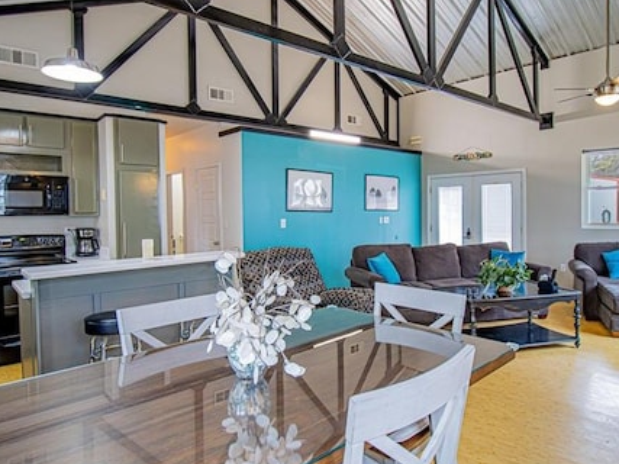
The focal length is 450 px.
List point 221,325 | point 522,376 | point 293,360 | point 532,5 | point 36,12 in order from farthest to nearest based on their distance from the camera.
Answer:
point 532,5
point 36,12
point 522,376
point 293,360
point 221,325

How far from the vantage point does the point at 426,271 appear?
5.79 meters

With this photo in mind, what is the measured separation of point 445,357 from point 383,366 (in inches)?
11.3

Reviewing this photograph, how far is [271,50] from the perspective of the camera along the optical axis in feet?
20.7

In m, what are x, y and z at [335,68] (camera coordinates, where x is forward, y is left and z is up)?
(7.08, -0.42, 2.60)

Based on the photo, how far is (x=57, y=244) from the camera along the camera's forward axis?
5.13 m

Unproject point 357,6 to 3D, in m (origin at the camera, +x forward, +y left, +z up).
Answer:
(6.41, -0.70, 3.26)

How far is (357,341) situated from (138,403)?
99 cm

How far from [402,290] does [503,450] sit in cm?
105

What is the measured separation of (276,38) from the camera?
365 centimetres

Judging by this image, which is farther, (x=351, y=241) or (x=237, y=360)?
(x=351, y=241)

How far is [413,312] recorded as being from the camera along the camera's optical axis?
15.4ft

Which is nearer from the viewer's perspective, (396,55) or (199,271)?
(199,271)

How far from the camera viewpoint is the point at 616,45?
5.91 metres

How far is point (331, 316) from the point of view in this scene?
8.38 ft

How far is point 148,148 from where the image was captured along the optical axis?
537 cm

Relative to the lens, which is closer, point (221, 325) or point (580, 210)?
point (221, 325)

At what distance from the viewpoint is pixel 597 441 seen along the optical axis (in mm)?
2545

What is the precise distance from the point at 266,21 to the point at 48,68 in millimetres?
3994

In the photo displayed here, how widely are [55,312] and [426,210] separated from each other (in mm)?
6477

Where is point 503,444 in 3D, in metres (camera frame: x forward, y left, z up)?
(2.53, -1.10, -1.20)

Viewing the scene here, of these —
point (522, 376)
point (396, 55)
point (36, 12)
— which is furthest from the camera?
point (396, 55)

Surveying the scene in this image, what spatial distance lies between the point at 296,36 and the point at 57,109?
2881mm
